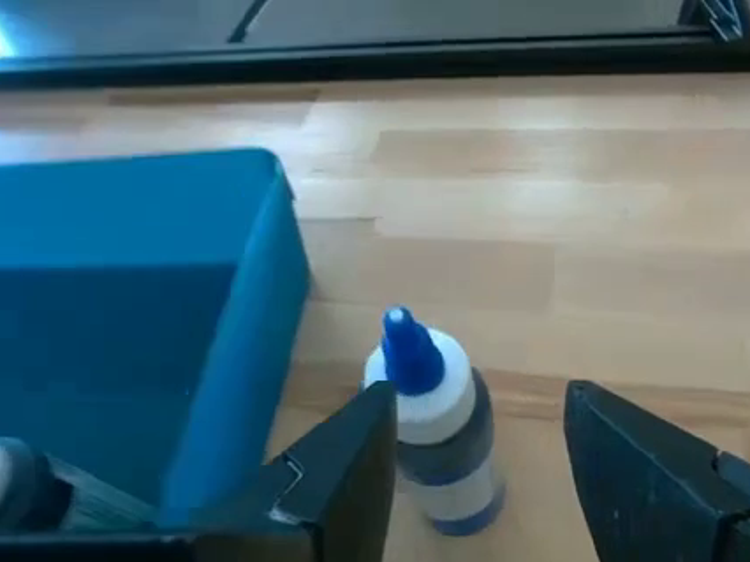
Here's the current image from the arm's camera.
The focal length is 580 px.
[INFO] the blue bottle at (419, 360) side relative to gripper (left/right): Left
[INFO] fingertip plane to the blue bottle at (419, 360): 3.1 cm
